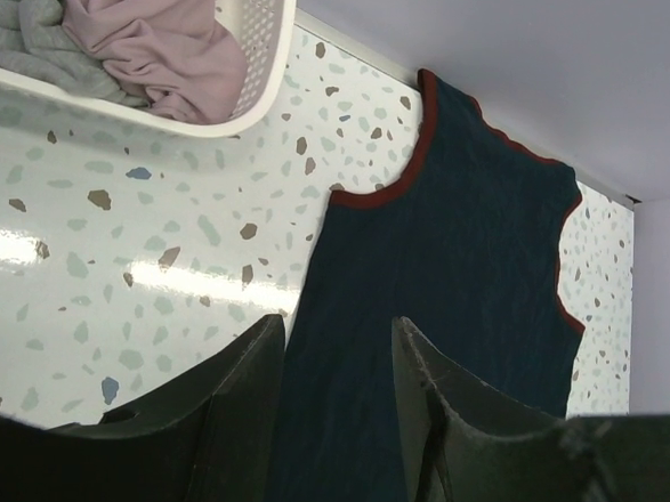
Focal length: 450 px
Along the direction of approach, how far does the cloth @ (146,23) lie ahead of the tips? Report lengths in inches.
Around 10.0 inches forward.
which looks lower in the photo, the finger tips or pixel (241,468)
Pixel (241,468) is lower in the photo.
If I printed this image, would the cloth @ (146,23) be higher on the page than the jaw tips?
Yes.
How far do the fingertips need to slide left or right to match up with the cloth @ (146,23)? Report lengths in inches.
It comes to 5.7 inches to the left.
